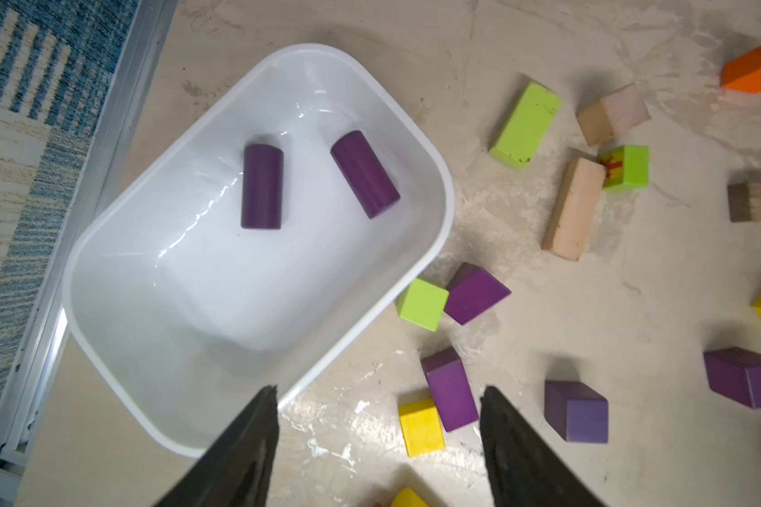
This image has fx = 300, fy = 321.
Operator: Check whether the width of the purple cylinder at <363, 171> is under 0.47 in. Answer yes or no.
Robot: No
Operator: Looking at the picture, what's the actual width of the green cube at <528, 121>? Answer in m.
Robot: 0.031 m
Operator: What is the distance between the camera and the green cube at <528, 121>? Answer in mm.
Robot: 242 mm
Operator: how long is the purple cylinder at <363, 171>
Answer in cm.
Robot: 6.0 cm
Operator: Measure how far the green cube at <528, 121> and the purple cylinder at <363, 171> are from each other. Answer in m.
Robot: 0.139 m
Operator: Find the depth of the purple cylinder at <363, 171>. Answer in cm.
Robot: 22.4 cm
